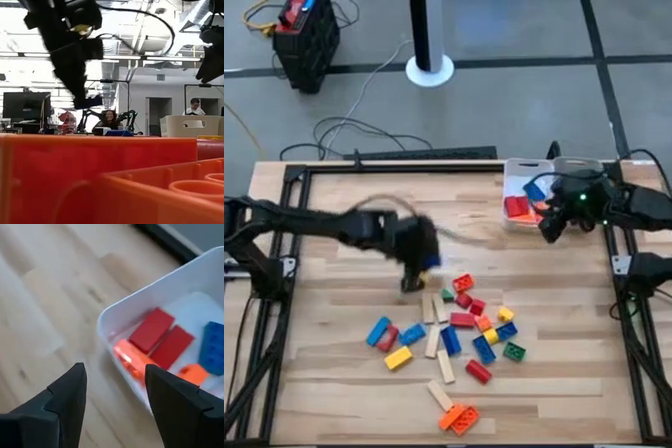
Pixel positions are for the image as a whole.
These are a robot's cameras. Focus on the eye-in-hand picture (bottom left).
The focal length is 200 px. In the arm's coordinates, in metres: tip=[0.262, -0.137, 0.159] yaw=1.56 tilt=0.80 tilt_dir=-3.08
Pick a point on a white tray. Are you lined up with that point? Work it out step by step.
White tray: pixel (170, 289)
Spot straight below the gripper: (115, 407)
Gap right in the picture: about 0.074 m
Gap up in the picture: about 0.137 m
Picture right, in the arm's axes = (cos(yaw), sin(yaw)) = (cos(1.56), sin(1.56)) = (0.011, 1.000)
Picture up, in the arm's axes = (-sin(yaw), cos(yaw)) = (-1.000, 0.011)
Move = gap right * picture right + gap up * picture up = 0.074 * (0.011, 1.000) + 0.137 * (-1.000, 0.011) = (-0.136, 0.076) m
New position = tip + move = (0.262, -0.137) + (-0.136, 0.076) = (0.126, -0.061) m
Distance to move = sqrt((-0.136)^2 + 0.076^2) = 0.156 m
Lined up (within 0.02 m)? 0.156 >= 0.02, so no
